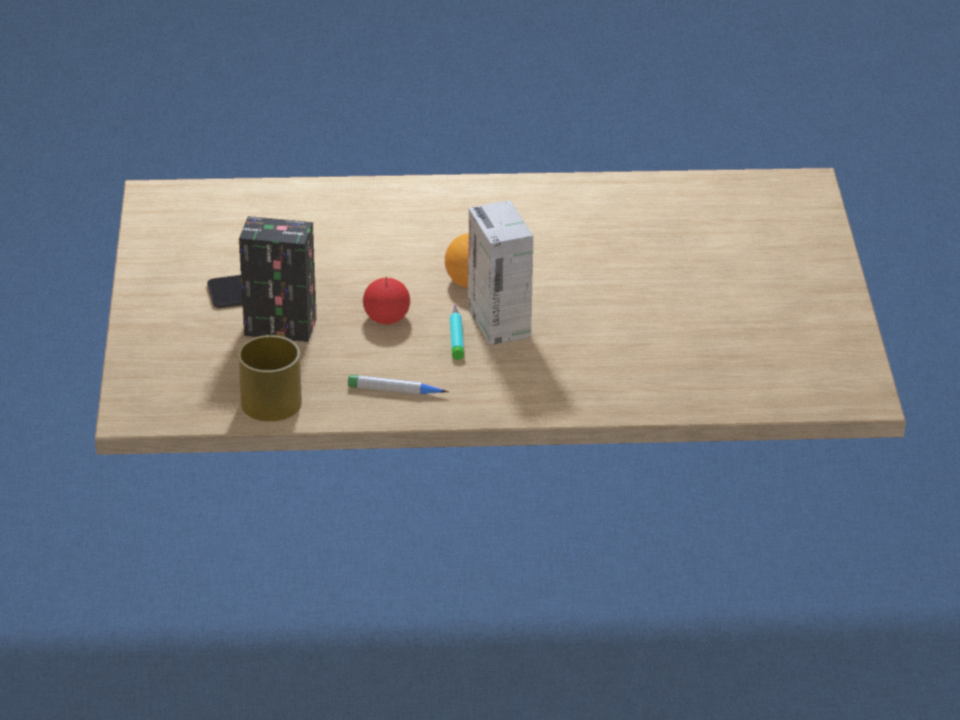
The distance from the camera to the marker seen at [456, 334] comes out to 3.63 m.
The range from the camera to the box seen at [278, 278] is 3.58 m.
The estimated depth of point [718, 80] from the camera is 5.73 m.
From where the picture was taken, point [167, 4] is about 5.98 m away.
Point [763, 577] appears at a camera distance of 4.41 m.
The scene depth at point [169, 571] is 4.41 m.
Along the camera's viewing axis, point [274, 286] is 3.59 m out.
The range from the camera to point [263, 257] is 3.56 m.
